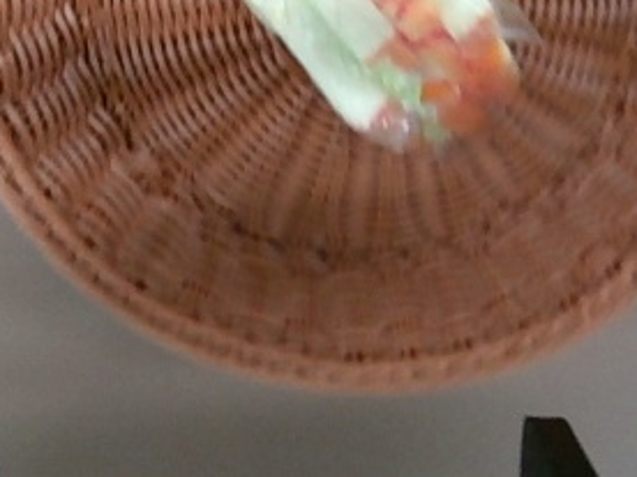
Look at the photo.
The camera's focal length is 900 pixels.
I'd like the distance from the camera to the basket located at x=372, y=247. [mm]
369
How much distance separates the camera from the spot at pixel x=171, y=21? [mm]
341
